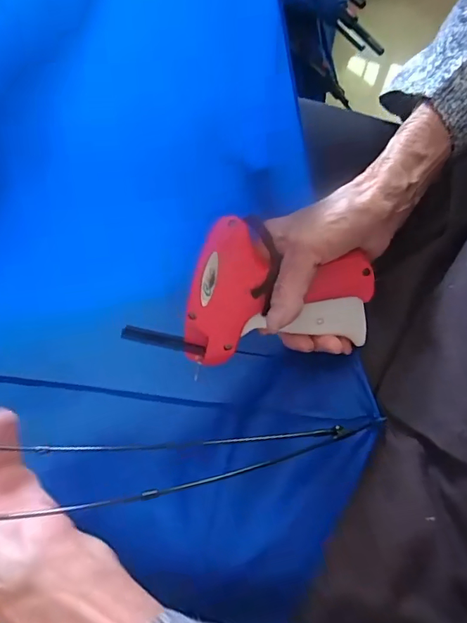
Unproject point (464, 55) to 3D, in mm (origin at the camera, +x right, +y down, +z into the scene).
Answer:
(151, -167, 291)

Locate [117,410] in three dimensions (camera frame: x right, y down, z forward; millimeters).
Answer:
(-85, 72, 325)

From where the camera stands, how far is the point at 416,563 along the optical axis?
26.2 cm

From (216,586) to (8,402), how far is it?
0.657 ft

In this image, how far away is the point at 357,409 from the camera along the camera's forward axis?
0.30 metres

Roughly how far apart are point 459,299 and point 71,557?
0.27m

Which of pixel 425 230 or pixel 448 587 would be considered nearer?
pixel 448 587

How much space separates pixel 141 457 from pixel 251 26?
0.32 meters

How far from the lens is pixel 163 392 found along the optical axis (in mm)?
329

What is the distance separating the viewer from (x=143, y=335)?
0.30m

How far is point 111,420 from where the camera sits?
0.32 metres

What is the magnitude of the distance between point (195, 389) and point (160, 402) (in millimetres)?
27

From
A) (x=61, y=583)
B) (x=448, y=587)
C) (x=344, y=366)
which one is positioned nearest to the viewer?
(x=61, y=583)

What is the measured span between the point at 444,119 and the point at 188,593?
0.34 meters

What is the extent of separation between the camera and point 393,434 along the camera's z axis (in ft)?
0.96

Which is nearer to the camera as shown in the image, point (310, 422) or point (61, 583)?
point (61, 583)

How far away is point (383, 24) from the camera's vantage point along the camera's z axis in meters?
1.03

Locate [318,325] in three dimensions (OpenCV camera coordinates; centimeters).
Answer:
(5.8, 0.9, 30.4)

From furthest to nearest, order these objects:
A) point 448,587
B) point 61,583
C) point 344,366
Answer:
point 344,366, point 448,587, point 61,583

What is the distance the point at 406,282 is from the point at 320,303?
6.9 centimetres

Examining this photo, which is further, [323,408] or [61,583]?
[323,408]

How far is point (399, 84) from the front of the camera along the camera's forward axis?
33.4 cm

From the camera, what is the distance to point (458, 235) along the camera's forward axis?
1.024 feet
